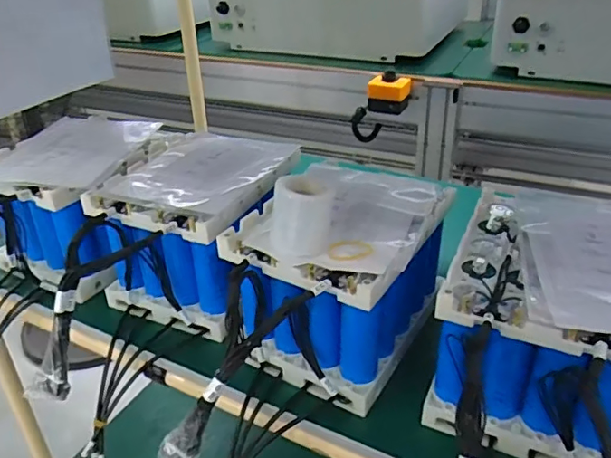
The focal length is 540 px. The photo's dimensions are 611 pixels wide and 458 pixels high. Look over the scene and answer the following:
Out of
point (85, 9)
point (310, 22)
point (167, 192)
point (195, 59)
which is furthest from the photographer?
point (310, 22)

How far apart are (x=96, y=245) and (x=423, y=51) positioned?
0.82 m

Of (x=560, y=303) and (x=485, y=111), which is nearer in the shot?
(x=560, y=303)

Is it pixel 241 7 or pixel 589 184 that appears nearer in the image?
pixel 241 7

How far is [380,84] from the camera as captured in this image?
1101 mm

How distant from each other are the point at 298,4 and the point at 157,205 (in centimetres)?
80.5

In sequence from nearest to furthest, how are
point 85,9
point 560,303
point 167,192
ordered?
point 560,303
point 167,192
point 85,9

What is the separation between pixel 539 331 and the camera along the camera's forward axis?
16.97 inches

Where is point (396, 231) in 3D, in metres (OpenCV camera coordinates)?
(0.092, 0.002, 0.547)

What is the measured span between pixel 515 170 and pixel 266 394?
1.45 m

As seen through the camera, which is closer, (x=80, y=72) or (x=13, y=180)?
(x=13, y=180)

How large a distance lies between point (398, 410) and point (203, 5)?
1110mm

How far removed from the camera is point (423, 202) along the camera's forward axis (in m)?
0.59

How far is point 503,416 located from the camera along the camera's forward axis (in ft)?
1.65

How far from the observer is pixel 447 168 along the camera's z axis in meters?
1.17

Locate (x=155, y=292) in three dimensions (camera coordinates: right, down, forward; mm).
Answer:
(-188, 80, 679)

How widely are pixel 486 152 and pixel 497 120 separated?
160 millimetres

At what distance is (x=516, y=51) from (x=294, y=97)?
499 millimetres

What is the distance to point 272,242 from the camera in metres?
0.53

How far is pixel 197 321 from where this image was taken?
65.3 centimetres

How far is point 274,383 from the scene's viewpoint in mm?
594

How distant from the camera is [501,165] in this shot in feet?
6.00

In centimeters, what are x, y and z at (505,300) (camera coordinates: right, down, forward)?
(17.6, 6.3, 47.1)
